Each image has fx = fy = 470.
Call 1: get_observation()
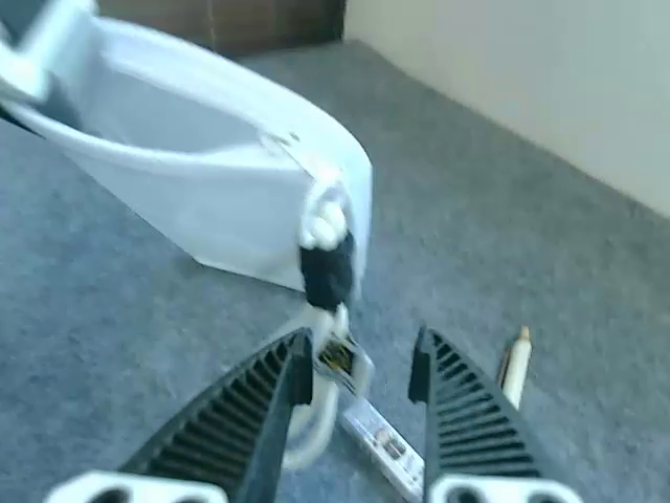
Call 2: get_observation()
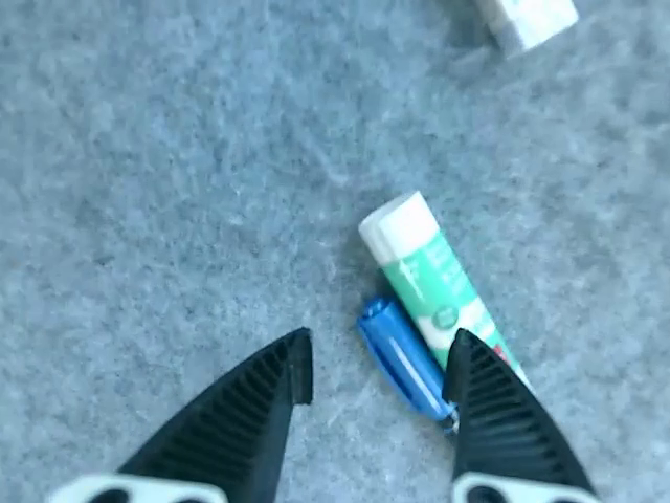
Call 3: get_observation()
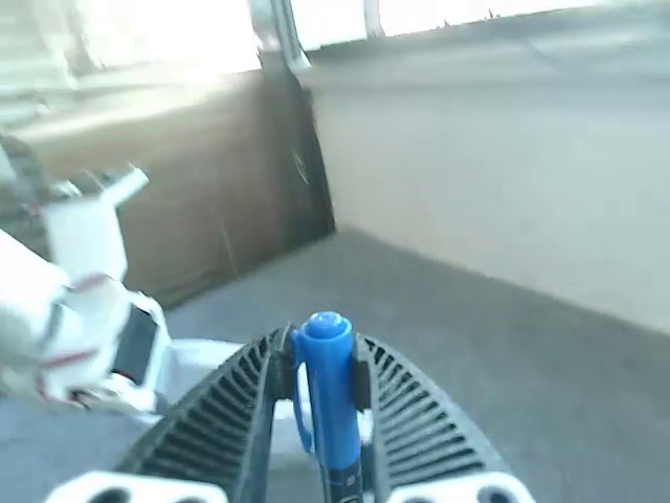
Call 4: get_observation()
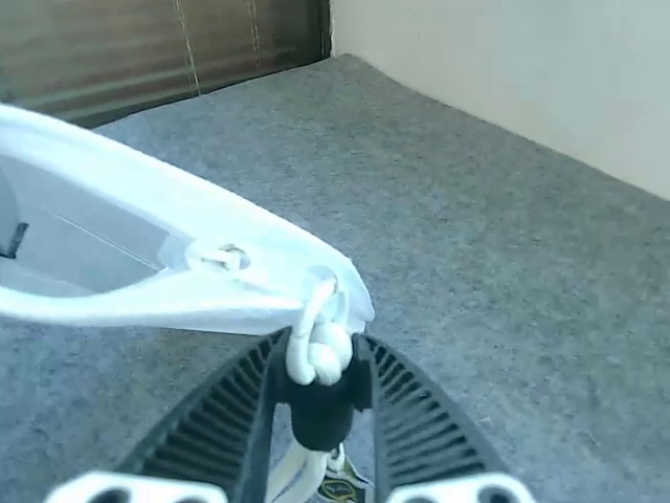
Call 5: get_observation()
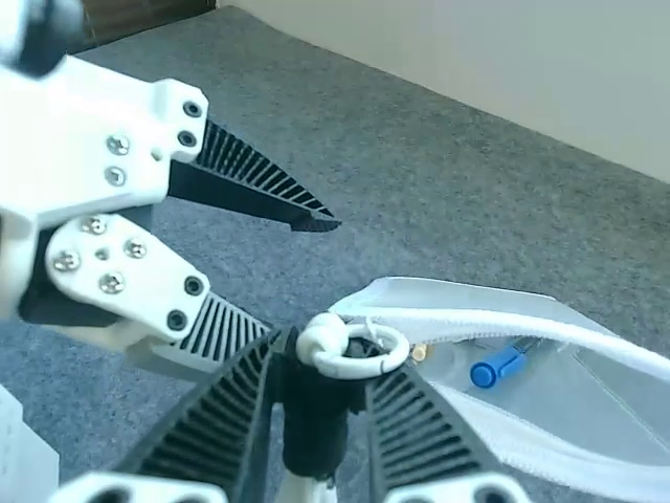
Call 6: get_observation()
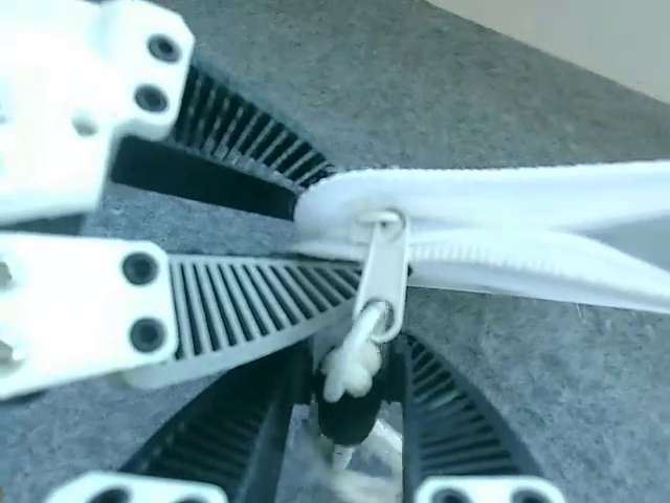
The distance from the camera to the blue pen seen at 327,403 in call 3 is 4.9 inches.
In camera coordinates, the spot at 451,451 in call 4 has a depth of 3.4 inches.
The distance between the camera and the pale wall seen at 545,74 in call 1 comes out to 17.9 inches.
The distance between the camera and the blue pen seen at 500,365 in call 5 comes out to 11.5 inches.
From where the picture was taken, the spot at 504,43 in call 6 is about 17.3 inches away.
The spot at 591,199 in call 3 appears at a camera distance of 18.1 inches.
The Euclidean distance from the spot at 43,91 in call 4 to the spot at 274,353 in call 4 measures 19.8 inches.
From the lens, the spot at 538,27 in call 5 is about 18.0 inches away.
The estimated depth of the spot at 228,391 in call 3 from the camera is 4.0 inches.
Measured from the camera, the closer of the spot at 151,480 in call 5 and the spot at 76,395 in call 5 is the spot at 151,480 in call 5.
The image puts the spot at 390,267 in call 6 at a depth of 4.8 inches.
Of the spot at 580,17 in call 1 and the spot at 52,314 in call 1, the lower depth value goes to the spot at 52,314 in call 1.
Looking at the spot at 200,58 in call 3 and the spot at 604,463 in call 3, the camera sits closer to the spot at 604,463 in call 3.
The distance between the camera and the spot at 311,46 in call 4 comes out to 24.7 inches.
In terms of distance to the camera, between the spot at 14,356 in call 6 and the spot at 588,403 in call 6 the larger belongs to the spot at 588,403 in call 6.
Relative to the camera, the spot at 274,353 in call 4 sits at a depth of 4.6 inches.
